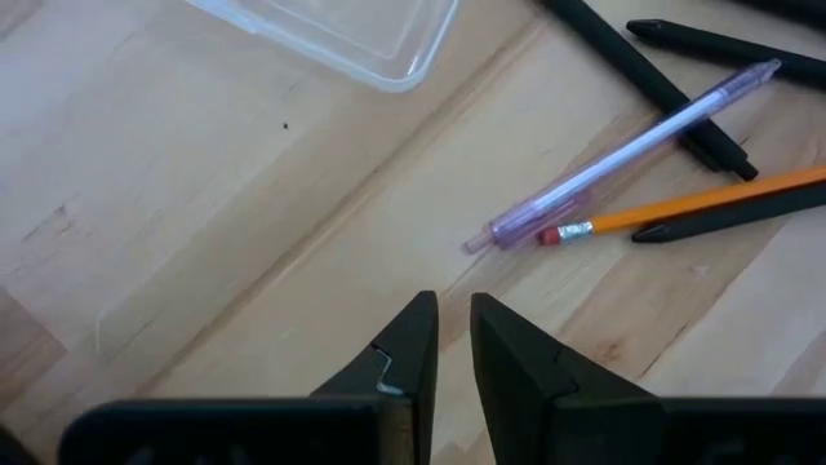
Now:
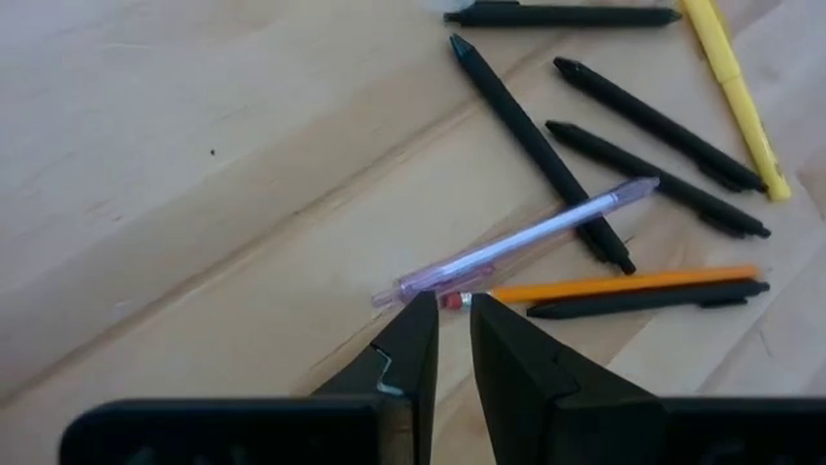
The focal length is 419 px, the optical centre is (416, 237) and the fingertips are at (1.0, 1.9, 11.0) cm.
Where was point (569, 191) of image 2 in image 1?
[664, 97]
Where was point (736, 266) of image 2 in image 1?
out of view
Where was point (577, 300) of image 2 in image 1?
[689, 217]
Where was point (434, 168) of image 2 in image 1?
[508, 100]
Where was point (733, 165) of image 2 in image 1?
out of view
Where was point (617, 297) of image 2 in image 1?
[737, 208]
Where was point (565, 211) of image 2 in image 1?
[663, 120]
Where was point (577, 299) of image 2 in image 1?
[689, 215]
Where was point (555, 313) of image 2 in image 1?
[665, 235]
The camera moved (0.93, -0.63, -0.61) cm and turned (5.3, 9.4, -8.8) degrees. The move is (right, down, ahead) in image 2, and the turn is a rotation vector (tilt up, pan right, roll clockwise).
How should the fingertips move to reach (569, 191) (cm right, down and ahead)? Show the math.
Same point in image 1: (664, 97)
Lens distortion: small, but the point shifts too little to triangulate reliably
Depth ≈ 22.6 cm
Right of the camera = (x − centre x) × depth ÷ focal length = (569 − 416) × 22.6 ÷ 419 = 8.3 cm
Down from the camera = (y − centre y) × depth ÷ focal length = (191 − 237) × 22.6 ÷ 419 = -2.5 cm
Offset = (right, down, depth) − fingertips = (8.3, -2.5, 22.6) − (1.0, 1.9, 11.0) = (7.3, -4.4, 11.6) cm
If I closed now, would that point be between the fingertips? no
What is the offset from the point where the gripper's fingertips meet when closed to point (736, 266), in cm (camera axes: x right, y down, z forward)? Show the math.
Same point in image 1: out of view, so can't triangulate
Depth ≈ 25.4 cm
Right of the camera ≈ 19.6 cm
Down from the camera ≈ 1.8 cm
Offset = (right, down, depth) − fingertips = (19.6, 1.8, 25.4) − (1.0, 1.9, 11.0) = (18.6, -0.1, 14.4) cm
If I closed now, would that point be between the fingertips? no
